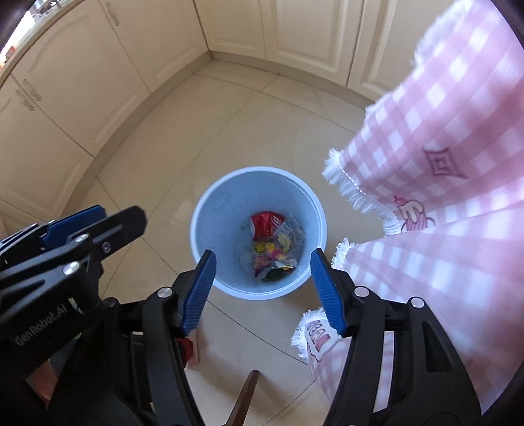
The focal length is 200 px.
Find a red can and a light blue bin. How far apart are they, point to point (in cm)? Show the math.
Red can: at (267, 223), depth ~ 55.0 cm
Light blue bin: at (213, 210), depth ~ 39.2 cm
Offset across the image ~ 11.7 cm
Depth offset = 55.0 - 39.2 = 15.8 cm
Total distance = sqrt(offset across the image**2 + depth offset**2) = sqrt(11.7**2 + 15.8**2) = 19.7 cm
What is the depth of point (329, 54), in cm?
59.8
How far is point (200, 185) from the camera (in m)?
0.680
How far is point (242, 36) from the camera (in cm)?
71.5
